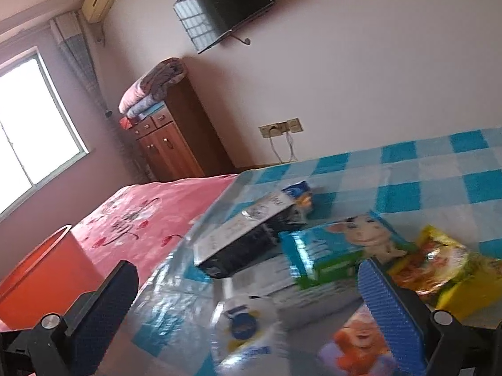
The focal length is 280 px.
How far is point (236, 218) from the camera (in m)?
0.334
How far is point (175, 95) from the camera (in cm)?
198.9
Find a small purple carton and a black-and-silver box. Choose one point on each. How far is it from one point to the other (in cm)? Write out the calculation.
Small purple carton: at (355, 354), depth ≈ 13.9 cm
Black-and-silver box: at (243, 242), depth ≈ 29.6 cm
Gap in the image plane ≈ 8.5 cm
Depth gap = 29.6 − 13.9 = 15.7 cm
Distance = √(gap in the image plane² + depth gap²) = √(8.5² + 15.7²) = 17.9 cm
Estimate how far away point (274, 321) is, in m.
0.181
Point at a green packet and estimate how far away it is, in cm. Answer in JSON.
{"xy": [337, 252], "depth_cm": 20.8}
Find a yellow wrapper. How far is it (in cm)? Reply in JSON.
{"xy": [453, 270], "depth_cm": 14.3}
